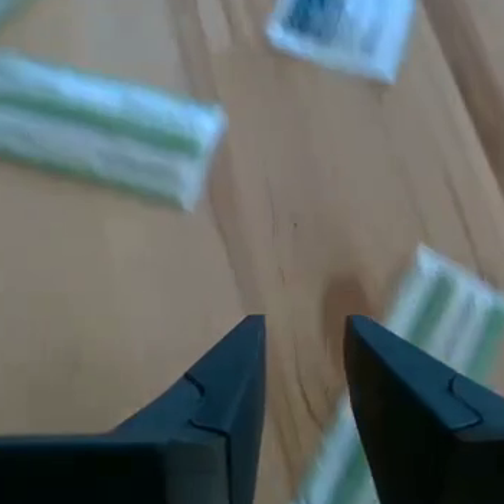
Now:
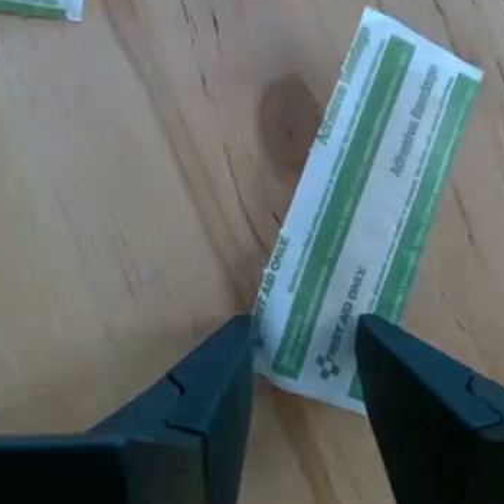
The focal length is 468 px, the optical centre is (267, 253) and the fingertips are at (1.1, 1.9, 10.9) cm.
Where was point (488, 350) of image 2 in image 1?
out of view
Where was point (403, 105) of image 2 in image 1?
[447, 321]
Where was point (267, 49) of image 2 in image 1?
[332, 250]
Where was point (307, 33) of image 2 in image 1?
[366, 247]
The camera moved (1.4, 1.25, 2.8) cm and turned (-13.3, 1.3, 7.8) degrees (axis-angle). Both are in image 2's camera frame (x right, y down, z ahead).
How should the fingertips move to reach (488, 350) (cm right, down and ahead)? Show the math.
Match in image 1: out of view, so can't triangulate
Estimated depth ≈ 10.2 cm
Right of the camera = (x - centre x) × depth / focal length = (488 - 267) × 10.2 / 468 = 4.8 cm
Down from the camera = (y - centre y) × depth / focal length = (350 - 253) × 10.2 / 468 = 2.1 cm
From the fingertips = (right, down, depth) - fingertips = (4.8, 2.1, 10.2) - (1.1, 1.9, 10.9) = (3.7, 0.2, -0.7) cm
Between the fingers? maybe
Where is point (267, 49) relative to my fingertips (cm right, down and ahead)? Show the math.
Match in image 1: (332, 250)
Lens distortion: small
With the camera's turn undone = (332, 250) rotated by (13.3, -1.3, -7.8) degrees = (314, 131)
Parallax in y = 131 - 49 = 82 px
Pixels from centre = 131 - 253 = -122 px
Depth = (focal length × move down - pixels from centre × move ahead) / parallax = (468 × 1.25 - (-122) × 2.8) / 82 = (585 - (-341.6)) / 82 = 926.6 / 82 = 11.3 cm
Right of the camera = (x - centre x) × depth / focal length = (267 - 267) × 11.3 / 468 = 0.0 cm
Down from the camera = (y - centre y) × depth / focal length = (49 - 253) × 11.3 / 468 = -4.9 cm
From the fingertips = (right, down, depth) - fingertips = (0.0, -4.9, 11.3) - (1.1, 1.9, 10.9) = (-1.1, -6.8, 0.4) cm
Between the fingers? no
